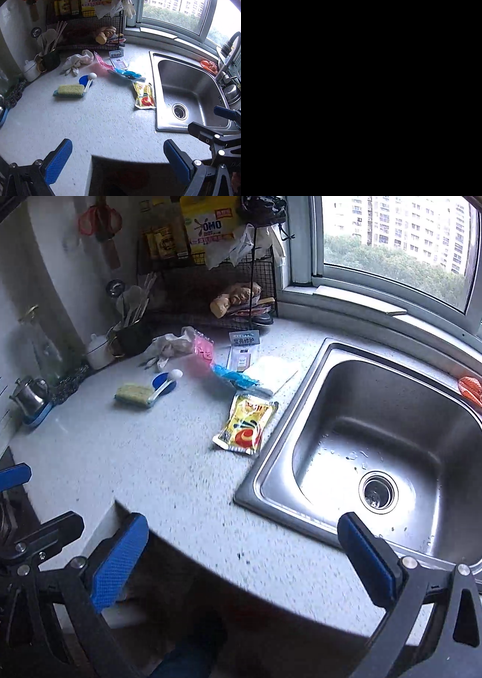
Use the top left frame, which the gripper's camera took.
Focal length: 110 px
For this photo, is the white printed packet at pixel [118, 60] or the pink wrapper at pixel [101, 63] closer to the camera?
The pink wrapper.
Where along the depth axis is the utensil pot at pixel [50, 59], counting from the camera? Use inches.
13.7 in.
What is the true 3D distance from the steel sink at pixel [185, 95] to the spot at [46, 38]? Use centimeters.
78.2 cm.
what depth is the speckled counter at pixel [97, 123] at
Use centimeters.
25.7 cm.
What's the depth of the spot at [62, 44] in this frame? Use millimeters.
420 mm.
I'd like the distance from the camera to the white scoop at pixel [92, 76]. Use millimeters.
318 mm.
